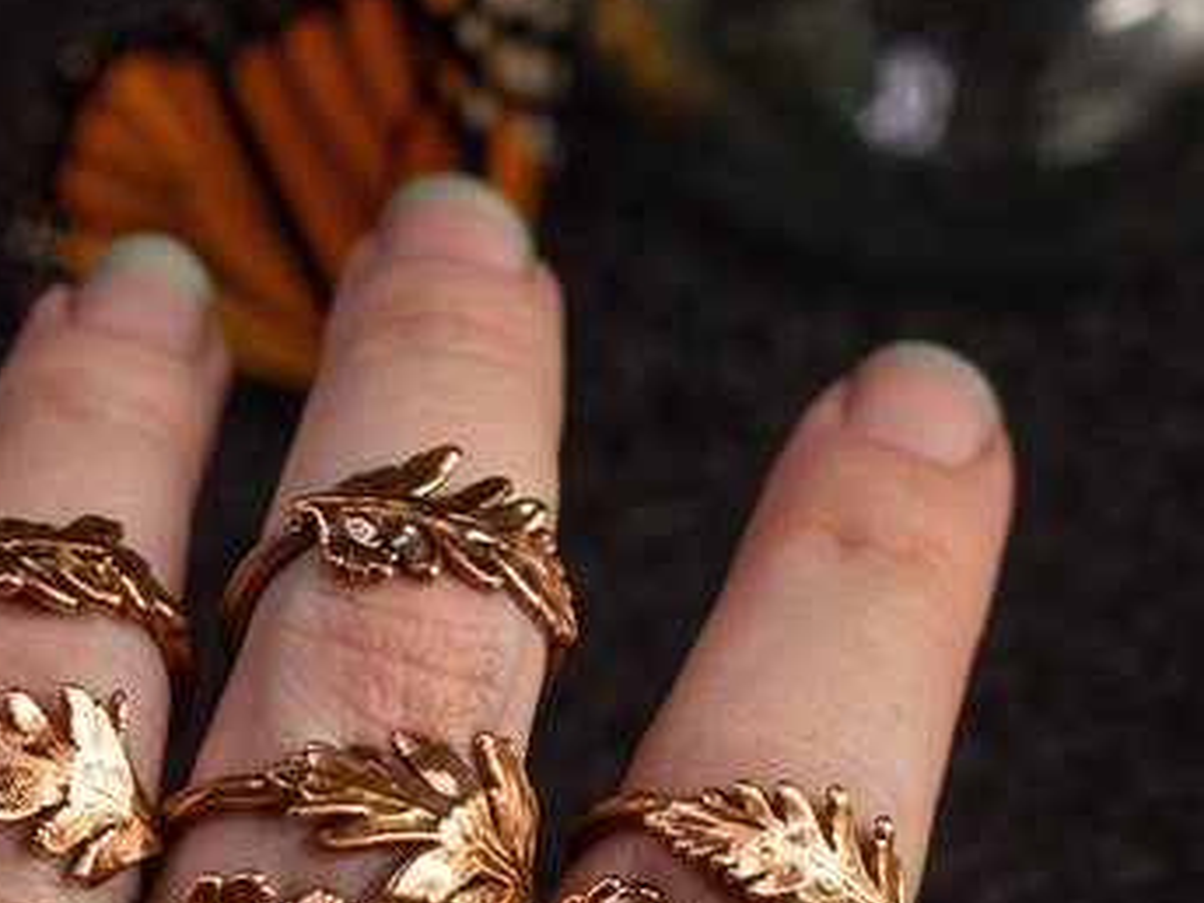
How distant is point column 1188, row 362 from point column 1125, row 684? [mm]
Around 35 millimeters.
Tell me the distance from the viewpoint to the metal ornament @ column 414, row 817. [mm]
It's roughly 291 millimeters from the lens.
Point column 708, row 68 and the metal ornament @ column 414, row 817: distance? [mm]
Around 128 millimeters, point to point.
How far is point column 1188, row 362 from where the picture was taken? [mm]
Depth: 398 millimeters.
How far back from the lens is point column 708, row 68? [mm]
The depth is 397 millimeters.
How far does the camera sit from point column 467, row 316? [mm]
322 millimeters, roughly.
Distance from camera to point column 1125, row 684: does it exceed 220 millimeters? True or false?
True.
